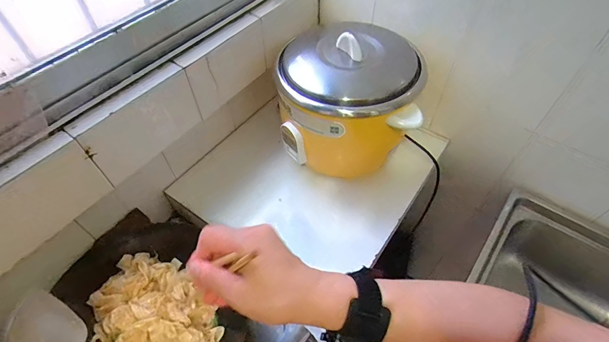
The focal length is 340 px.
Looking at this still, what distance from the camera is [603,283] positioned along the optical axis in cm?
78.7

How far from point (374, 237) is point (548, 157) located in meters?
0.49

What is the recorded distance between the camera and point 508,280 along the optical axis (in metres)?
0.91

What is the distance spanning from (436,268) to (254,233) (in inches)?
40.83

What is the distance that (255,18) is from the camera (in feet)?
2.20

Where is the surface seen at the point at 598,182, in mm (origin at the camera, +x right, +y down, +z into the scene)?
(663, 25, 761)

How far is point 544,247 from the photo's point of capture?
2.727 feet

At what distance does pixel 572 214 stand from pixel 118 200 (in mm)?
1009

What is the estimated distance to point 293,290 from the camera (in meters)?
0.28

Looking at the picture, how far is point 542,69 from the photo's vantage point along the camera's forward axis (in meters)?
0.78

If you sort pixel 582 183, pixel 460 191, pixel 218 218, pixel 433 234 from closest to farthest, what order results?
1. pixel 218 218
2. pixel 582 183
3. pixel 460 191
4. pixel 433 234

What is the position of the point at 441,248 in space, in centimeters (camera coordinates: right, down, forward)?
(46.0, 26.3, 113.9)

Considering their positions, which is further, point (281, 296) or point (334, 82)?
point (334, 82)

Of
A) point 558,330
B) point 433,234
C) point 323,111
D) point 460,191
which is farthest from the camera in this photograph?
point 433,234

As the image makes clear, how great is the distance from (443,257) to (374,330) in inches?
38.20

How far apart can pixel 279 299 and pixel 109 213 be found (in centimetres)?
55.3

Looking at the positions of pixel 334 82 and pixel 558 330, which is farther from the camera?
pixel 334 82

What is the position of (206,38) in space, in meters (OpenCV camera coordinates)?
(-0.180, -0.244, 0.622)

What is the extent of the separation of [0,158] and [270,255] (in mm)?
405

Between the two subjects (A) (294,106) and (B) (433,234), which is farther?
(B) (433,234)

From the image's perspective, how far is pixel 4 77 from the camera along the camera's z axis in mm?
419

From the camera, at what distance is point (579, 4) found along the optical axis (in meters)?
0.54

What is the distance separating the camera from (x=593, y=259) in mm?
778
